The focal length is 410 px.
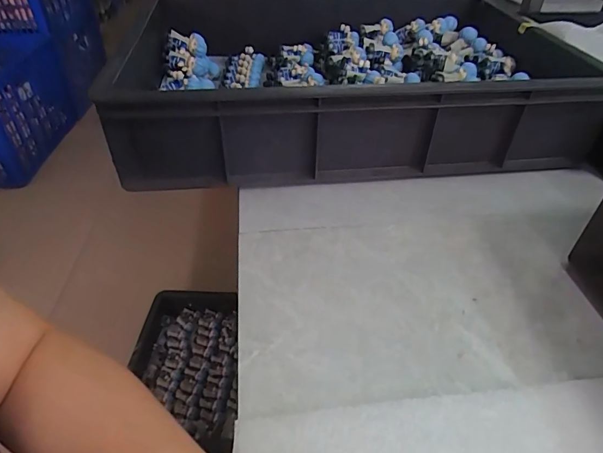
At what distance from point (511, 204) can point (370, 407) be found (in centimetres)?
32.4

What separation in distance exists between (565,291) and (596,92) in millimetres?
256

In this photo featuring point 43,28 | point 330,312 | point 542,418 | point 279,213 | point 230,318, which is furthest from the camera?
point 43,28

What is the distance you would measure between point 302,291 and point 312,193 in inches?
5.74

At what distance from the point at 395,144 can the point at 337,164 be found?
72 mm

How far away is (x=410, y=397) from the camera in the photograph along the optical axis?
297mm

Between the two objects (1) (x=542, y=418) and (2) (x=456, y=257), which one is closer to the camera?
(1) (x=542, y=418)

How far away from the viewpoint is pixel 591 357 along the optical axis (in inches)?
12.97

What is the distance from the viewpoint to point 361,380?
311 millimetres

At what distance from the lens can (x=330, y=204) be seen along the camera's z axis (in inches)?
18.53

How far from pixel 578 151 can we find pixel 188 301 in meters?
1.034

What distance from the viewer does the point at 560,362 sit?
0.326m

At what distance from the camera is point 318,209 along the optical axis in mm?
464

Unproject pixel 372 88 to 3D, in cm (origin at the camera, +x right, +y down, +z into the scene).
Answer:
(7.5, -14.5, 42.8)

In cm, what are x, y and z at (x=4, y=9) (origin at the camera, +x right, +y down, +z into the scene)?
(-147.5, -107.8, 205.7)

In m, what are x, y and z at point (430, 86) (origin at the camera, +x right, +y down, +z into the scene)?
(0.136, -0.148, 0.432)

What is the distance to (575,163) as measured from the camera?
21.34 inches

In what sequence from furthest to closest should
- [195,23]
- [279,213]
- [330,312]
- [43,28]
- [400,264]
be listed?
1. [43,28]
2. [195,23]
3. [279,213]
4. [400,264]
5. [330,312]

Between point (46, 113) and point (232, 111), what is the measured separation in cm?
217.2

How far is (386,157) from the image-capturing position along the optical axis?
1.620ft

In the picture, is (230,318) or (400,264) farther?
(230,318)

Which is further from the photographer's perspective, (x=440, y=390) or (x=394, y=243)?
(x=394, y=243)

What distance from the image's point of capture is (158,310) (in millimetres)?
1220
